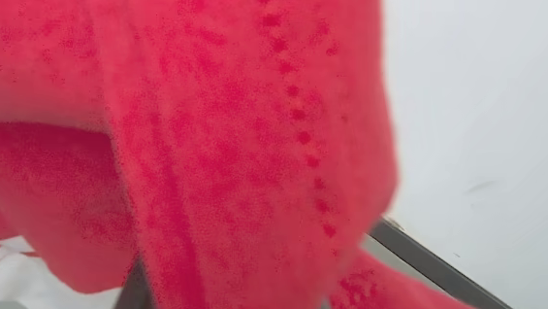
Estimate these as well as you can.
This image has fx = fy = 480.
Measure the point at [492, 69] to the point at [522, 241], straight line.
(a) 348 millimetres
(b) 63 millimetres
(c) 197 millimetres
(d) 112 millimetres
(c) 197 millimetres
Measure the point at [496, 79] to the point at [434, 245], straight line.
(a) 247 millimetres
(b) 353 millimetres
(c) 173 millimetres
(a) 247 millimetres
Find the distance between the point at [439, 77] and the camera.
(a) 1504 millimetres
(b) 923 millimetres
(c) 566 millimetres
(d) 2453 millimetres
(c) 566 millimetres
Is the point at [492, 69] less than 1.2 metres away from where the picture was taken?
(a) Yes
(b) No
(a) Yes
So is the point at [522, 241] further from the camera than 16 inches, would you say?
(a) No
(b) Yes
(b) Yes
